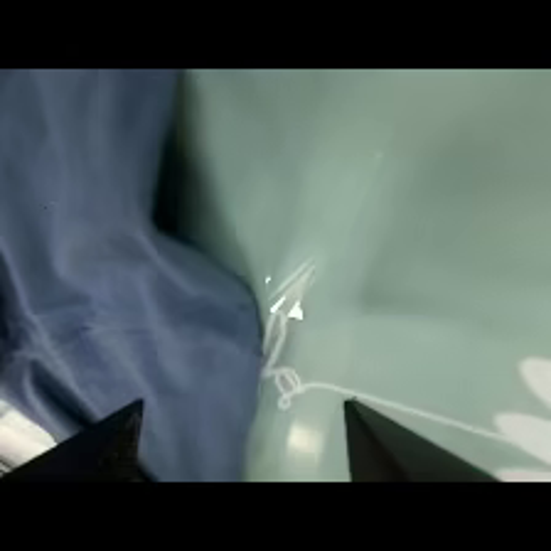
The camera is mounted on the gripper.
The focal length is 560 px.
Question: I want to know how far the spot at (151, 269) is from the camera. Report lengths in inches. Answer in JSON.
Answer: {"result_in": 8.8}

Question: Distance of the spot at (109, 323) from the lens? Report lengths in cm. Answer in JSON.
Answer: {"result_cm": 26.5}

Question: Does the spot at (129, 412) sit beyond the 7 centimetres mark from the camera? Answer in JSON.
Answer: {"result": true}

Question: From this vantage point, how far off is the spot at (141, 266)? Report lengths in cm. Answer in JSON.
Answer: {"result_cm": 22.6}

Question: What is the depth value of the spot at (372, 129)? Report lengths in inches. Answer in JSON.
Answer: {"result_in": 5.8}

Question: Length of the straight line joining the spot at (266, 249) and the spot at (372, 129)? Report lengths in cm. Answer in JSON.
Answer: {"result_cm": 5.5}

